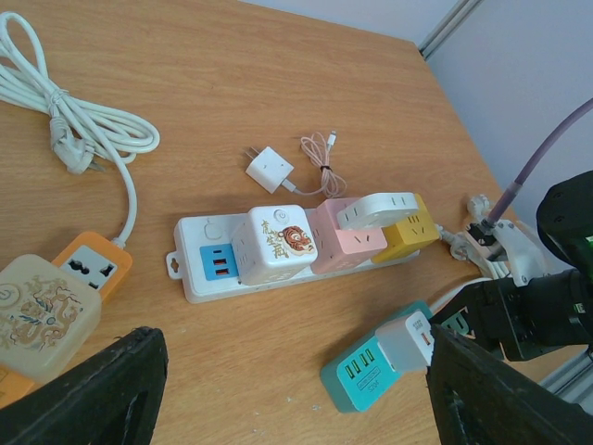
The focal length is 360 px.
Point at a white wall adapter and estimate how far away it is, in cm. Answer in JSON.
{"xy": [406, 342], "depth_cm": 34.6}
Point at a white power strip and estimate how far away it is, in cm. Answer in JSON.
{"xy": [196, 232], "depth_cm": 34.4}
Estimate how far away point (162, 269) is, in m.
0.343
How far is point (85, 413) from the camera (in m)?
0.063
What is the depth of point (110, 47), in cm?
43.4
